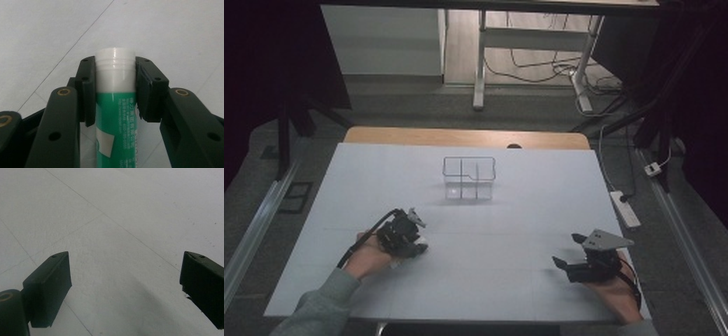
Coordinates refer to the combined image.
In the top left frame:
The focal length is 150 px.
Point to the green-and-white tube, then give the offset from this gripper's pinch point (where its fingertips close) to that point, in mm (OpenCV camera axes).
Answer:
(115, 115), offset (3, 21, -30)

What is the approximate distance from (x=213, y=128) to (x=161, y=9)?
0.316ft

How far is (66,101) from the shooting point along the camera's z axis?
6.8cm

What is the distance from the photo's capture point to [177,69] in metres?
0.115

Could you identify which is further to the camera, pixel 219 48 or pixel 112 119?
pixel 219 48

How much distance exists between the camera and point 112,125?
0.254 feet

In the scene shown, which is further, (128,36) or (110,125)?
(128,36)

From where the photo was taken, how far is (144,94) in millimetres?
81

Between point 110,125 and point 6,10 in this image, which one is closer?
point 110,125

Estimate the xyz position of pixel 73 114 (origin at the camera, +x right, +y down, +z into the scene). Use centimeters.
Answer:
(-1.5, 1.2, 6.1)

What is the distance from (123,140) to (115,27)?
0.272 feet

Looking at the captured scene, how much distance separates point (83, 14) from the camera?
116mm

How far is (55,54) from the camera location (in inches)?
4.42

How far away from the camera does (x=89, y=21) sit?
0.381 ft

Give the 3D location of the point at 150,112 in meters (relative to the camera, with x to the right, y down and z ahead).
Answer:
(0.021, 0.015, 0.082)

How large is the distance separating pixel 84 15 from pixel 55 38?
0.095 ft

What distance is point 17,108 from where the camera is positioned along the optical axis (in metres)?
0.107
